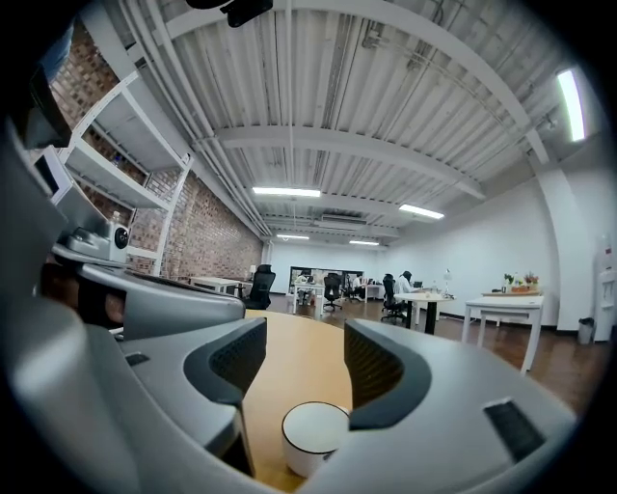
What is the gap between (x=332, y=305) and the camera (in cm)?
384.1

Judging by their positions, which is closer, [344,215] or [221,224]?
[221,224]

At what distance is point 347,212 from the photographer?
3928 mm

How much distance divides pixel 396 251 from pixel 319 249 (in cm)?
253.3

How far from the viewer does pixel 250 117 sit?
1.420 m

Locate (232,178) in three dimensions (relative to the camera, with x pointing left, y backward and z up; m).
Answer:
(1.391, -2.362, 1.249)

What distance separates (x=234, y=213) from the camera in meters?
3.201

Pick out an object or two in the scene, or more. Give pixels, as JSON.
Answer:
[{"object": "cup", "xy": [313, 434]}]

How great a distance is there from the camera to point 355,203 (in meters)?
3.155

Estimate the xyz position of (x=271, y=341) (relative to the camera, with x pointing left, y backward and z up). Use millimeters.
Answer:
(146, -505, -370)

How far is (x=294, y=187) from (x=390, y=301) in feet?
9.286

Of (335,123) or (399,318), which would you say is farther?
(399,318)

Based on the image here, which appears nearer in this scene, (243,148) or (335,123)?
(335,123)

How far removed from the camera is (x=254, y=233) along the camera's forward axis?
14.846 feet

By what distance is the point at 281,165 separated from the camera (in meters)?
2.347

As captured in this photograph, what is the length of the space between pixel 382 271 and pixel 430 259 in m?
1.649

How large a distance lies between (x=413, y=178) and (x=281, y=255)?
3.939 metres

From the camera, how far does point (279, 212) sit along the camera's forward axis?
4.277 metres
